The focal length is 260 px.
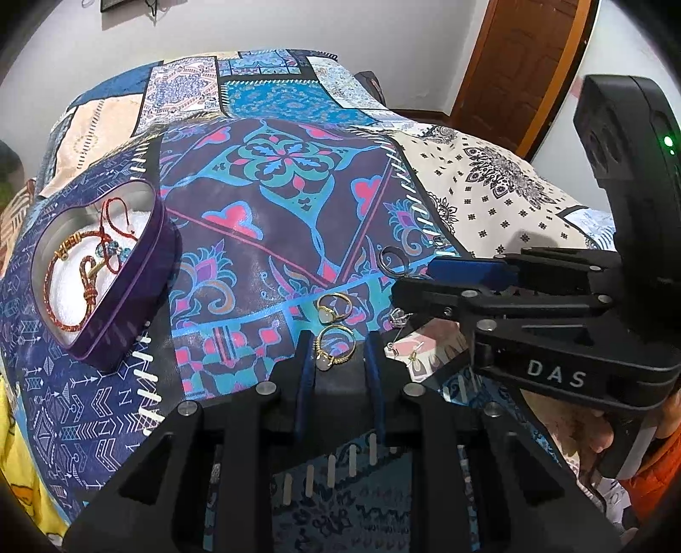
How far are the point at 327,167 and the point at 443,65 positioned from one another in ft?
6.757

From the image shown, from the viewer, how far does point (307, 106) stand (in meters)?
0.411

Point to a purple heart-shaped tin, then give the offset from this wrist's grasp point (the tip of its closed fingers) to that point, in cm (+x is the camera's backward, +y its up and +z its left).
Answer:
(128, 294), offset (4.3, 2.6, 9.5)

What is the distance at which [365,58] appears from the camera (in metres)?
1.169

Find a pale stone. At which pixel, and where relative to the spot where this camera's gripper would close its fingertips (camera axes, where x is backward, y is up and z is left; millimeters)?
(324,363), offset (15, -6, 8)

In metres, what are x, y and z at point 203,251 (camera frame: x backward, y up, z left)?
(-0.133, 0.013, 0.078)

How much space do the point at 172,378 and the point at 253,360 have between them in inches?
1.58

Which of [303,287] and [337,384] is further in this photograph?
[303,287]

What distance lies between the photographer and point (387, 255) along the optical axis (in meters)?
0.168

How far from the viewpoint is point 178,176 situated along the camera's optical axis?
0.479ft

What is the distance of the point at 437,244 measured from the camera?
18.6 centimetres

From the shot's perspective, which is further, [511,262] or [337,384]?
[511,262]

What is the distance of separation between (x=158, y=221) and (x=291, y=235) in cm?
7.6

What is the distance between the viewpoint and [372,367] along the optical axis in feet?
0.318

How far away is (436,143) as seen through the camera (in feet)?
0.864

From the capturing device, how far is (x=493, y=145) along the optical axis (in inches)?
10.06

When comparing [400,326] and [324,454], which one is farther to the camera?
[400,326]

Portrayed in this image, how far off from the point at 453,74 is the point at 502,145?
0.728 metres

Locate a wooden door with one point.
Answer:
(511, 64)

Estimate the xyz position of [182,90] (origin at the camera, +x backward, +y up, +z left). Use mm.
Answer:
(-361, 377, 327)
